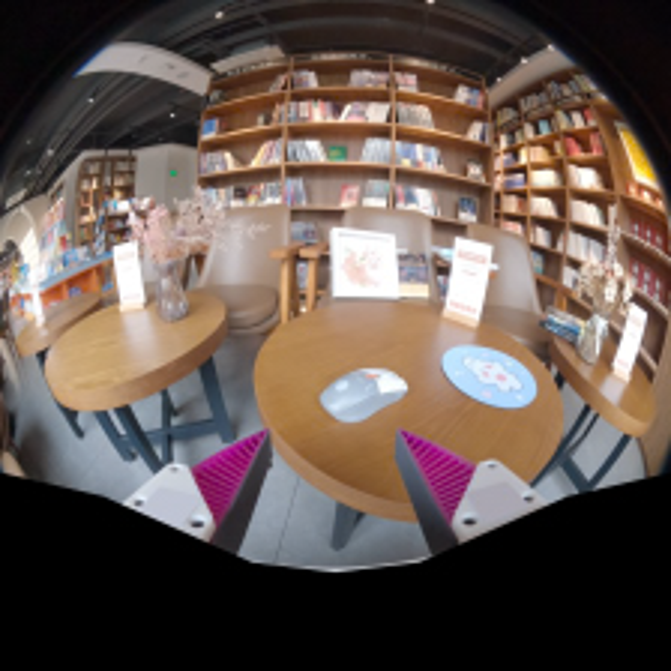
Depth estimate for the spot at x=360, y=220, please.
The depth is 119 cm.

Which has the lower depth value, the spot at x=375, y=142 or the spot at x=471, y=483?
The nearer one is the spot at x=471, y=483.

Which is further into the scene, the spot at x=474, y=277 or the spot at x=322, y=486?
The spot at x=474, y=277.

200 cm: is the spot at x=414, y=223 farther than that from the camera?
No

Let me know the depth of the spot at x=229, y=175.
188 cm from the camera.

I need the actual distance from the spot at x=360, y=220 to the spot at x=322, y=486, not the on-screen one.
The distance is about 119 cm.

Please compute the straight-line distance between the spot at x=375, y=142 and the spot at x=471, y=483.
Estimated: 218 cm.

